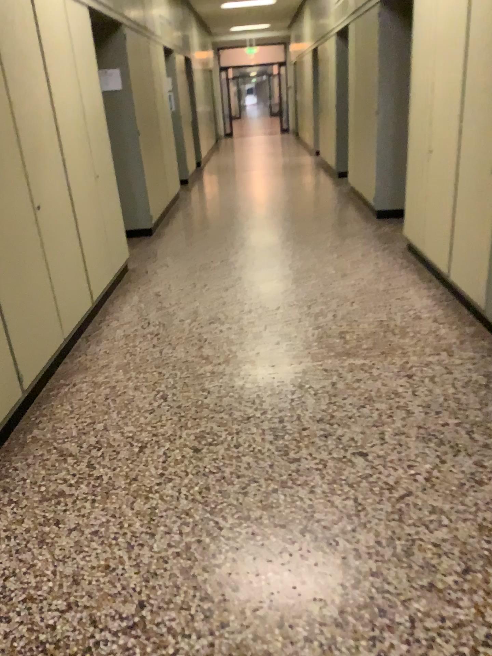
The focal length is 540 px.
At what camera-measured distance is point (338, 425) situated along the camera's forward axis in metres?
2.53

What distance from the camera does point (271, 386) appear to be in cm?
290

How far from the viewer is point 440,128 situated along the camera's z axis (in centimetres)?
379

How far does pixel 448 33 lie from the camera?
3.56m

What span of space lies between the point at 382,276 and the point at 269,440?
235 centimetres

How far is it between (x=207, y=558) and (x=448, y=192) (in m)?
2.91

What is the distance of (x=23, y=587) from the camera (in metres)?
1.80

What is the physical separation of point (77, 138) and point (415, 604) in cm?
346

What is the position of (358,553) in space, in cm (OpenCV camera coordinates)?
(39, 80, 183)

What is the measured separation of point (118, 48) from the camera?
486cm

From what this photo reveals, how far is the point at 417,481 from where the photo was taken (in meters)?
2.13

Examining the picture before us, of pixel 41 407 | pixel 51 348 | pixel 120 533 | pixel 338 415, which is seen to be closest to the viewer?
pixel 120 533

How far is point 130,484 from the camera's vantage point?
2.24 meters

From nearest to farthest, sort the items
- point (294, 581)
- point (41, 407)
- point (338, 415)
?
point (294, 581), point (338, 415), point (41, 407)

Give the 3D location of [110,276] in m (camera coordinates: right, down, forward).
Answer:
(-1.12, -0.37, 4.48)

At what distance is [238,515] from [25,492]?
0.92 m

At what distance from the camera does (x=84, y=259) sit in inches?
149

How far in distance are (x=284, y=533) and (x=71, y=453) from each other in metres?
1.09

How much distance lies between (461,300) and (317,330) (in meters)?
1.06

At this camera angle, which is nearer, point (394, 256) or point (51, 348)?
point (51, 348)

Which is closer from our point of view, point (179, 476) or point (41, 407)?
point (179, 476)

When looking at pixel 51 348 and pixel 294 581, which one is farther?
pixel 51 348

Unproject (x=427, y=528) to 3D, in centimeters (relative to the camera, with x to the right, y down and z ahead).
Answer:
(65, 74, 191)
